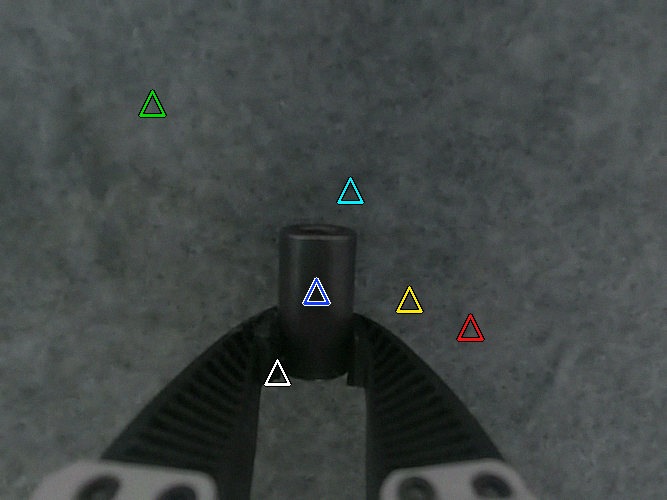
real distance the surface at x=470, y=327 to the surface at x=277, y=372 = 5.5 centimeters
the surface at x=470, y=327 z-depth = 13.0 centimeters
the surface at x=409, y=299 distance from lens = 12.9 centimeters
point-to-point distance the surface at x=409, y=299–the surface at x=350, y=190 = 3.4 centimeters
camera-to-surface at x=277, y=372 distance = 11.4 centimeters
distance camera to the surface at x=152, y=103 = 12.3 centimeters
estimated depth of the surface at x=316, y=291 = 11.1 centimeters
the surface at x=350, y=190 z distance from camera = 12.5 centimeters
